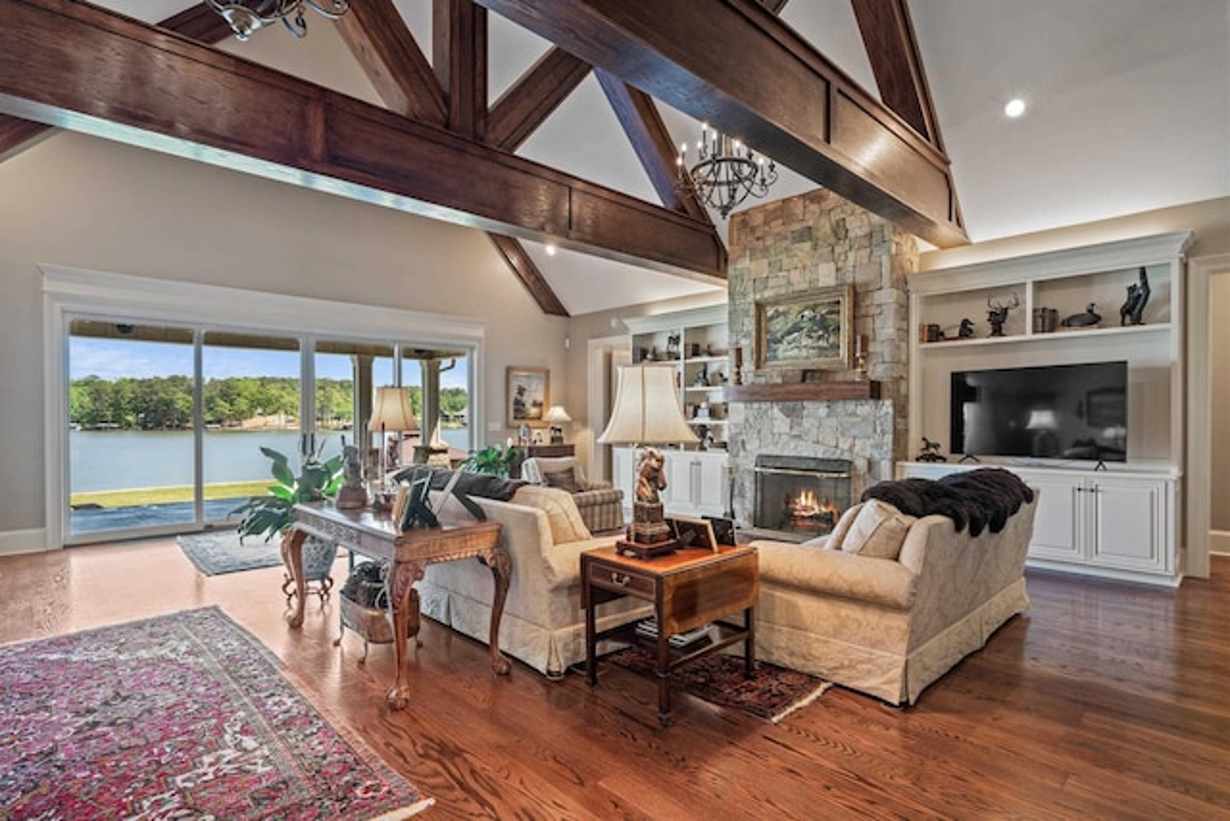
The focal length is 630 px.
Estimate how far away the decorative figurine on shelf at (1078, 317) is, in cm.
526.6
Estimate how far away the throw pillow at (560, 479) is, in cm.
537.9
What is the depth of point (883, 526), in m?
2.955
